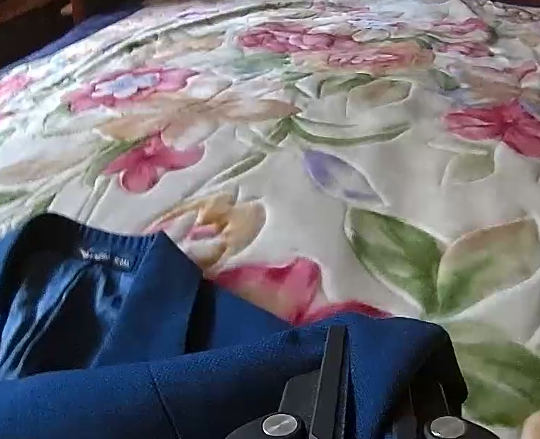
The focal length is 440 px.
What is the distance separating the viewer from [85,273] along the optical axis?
0.892ft

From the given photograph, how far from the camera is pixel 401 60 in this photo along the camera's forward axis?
0.61 meters

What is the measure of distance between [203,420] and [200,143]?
0.986ft

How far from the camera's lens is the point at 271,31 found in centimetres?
80.1

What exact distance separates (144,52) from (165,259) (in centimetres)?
59.7

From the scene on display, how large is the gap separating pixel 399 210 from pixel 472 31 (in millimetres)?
717

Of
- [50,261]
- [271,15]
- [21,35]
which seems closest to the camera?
[50,261]

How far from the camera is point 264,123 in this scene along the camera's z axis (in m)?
0.44

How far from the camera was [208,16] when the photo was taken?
0.97 m

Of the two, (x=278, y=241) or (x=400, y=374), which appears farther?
(x=278, y=241)

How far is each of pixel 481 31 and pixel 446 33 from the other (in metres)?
0.10

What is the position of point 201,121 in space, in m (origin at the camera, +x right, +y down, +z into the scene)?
(-0.075, -0.102, 0.456)

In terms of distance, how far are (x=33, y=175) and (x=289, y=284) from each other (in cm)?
29.3

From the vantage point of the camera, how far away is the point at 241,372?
0.17 m

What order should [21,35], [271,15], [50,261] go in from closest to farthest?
[50,261] < [271,15] < [21,35]

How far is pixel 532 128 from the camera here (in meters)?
0.40

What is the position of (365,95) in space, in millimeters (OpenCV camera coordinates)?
(107, -144, 488)

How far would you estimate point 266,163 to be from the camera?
0.37 m

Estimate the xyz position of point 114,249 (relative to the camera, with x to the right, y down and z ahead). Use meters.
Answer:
(-0.106, 0.019, 0.285)

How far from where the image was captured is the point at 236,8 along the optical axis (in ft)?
3.40

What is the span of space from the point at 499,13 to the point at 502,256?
42.13 inches

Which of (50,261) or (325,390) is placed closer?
(325,390)

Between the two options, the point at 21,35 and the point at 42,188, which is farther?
the point at 21,35
